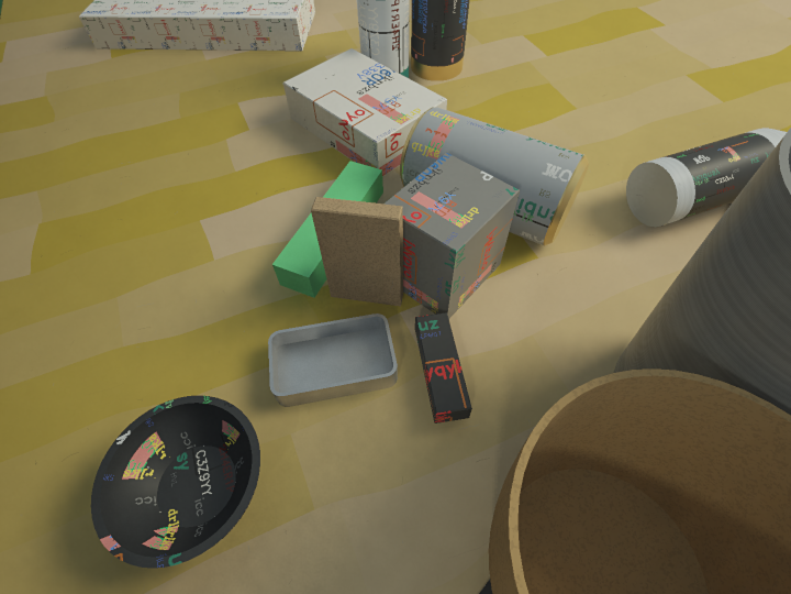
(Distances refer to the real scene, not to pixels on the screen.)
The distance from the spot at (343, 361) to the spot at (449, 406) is 0.074 m.
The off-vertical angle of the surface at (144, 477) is 38 degrees.
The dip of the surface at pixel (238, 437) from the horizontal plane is 59 degrees.
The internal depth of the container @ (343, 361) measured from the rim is 0.015 m.
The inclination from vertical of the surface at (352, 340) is 90 degrees.
